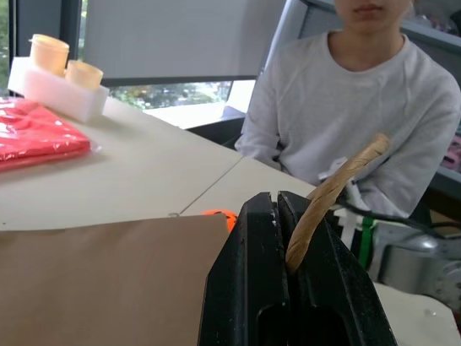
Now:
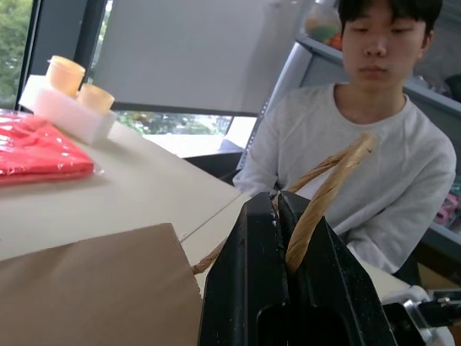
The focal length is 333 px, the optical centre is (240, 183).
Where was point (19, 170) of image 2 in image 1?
[16, 154]
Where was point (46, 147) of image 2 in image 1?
[40, 129]
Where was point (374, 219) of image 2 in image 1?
[380, 169]
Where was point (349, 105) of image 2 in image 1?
[346, 53]
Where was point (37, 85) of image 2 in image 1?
[23, 67]
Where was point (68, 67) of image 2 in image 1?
[51, 45]
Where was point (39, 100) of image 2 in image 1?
[26, 82]
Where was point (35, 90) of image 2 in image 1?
[22, 73]
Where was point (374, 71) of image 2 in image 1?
[369, 10]
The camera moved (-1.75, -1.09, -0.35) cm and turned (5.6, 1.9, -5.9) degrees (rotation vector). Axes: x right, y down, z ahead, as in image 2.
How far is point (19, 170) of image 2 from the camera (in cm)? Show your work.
Same point in image 1: (16, 154)
Lens distortion: too large to triangulate
Estimated depth ~ 41.1 cm
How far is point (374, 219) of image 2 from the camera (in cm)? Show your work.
Same point in image 1: (380, 169)
Lens distortion: small
With the camera's turn undone = (380, 169) rotated by (-5.6, -1.9, 5.9) degrees = (367, 215)
Disparity in x = 367 - 374 = -7 px, too small to triangulate
Estimated depth ~ 76.6 cm
